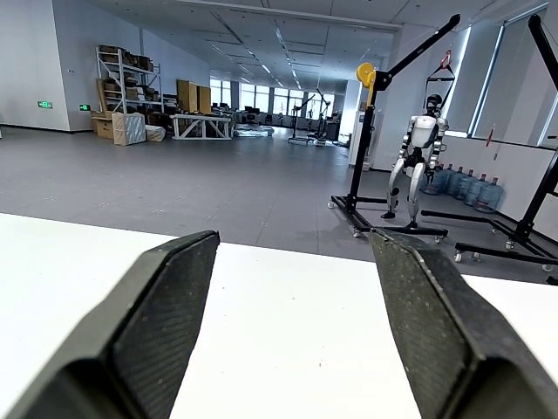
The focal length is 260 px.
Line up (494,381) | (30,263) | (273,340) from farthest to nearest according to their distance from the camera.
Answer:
(30,263), (273,340), (494,381)

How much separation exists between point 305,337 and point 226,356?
0.288ft

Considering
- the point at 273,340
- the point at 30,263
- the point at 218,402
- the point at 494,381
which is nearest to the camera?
the point at 494,381

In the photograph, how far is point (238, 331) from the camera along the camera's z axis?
0.965 feet

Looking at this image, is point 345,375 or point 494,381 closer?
point 494,381

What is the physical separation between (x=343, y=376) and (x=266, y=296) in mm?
137

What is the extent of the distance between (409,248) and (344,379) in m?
0.23

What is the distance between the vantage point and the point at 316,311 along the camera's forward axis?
1.106 feet

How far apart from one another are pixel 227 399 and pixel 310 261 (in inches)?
10.09

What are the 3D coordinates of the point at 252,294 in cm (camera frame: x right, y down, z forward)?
(-5.0, 9.7, 35.4)

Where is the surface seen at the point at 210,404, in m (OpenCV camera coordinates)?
(-0.066, 0.151, 0.220)

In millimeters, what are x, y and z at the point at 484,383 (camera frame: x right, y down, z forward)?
(38, 32, 52)

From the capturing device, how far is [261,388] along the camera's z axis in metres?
0.24

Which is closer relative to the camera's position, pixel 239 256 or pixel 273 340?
pixel 273 340

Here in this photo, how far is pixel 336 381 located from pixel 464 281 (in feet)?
0.76

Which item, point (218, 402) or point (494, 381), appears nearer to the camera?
point (494, 381)

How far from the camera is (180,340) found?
74mm

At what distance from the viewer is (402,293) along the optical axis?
0.07m

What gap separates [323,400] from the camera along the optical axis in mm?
233

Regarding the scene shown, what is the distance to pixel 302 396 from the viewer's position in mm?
234

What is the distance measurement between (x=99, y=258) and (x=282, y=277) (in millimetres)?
270

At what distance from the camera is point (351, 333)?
0.31 meters

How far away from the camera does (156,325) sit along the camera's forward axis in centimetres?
6.2
